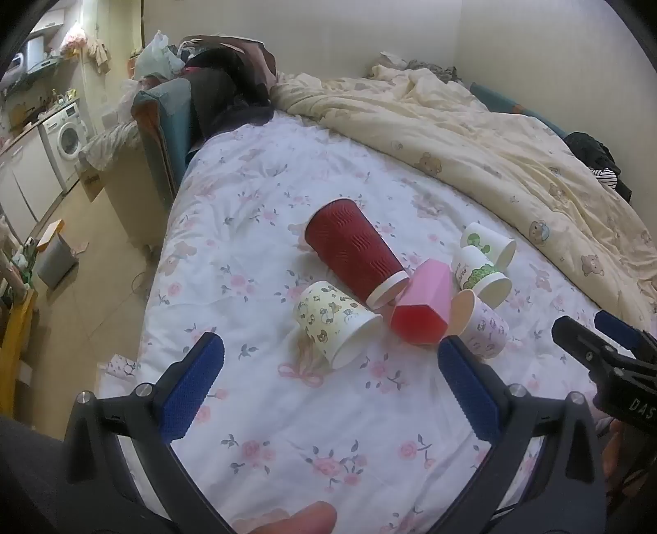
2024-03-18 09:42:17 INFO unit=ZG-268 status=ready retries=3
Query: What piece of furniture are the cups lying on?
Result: Bed
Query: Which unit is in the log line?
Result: The unit is ZG-268.
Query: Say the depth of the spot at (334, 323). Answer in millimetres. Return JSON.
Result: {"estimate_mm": 220}
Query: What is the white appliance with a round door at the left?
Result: A washing machine
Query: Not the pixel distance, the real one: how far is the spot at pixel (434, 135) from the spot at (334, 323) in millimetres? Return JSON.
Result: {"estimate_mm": 543}
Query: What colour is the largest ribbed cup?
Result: Dark red
